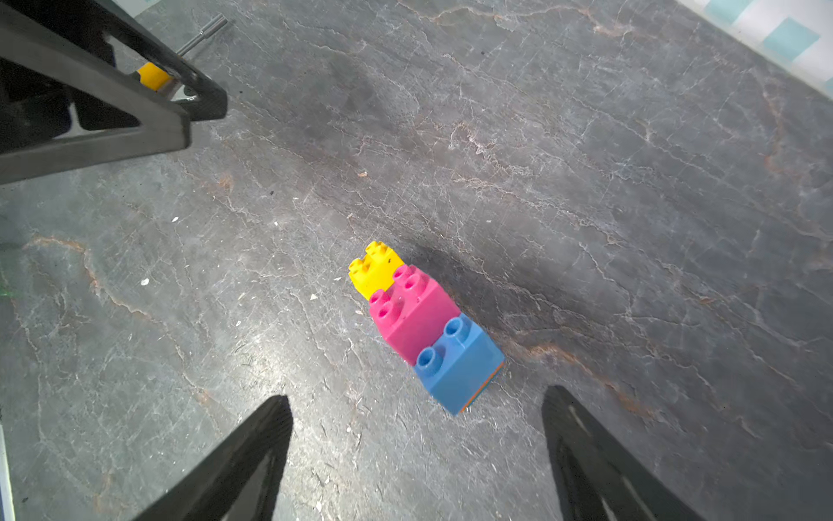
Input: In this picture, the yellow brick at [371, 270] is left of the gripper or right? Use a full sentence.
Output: With respect to the fingers, the yellow brick at [371, 270] is located on the left.
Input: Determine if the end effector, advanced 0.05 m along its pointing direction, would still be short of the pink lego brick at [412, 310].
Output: no
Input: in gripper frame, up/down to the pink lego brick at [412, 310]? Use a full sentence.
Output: To line the gripper up with the pink lego brick at [412, 310] in its own frame, it must move 0.014 m up.
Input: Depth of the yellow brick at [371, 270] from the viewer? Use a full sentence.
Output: Along the camera's viewing axis, the yellow brick at [371, 270] is 0.180 m out.
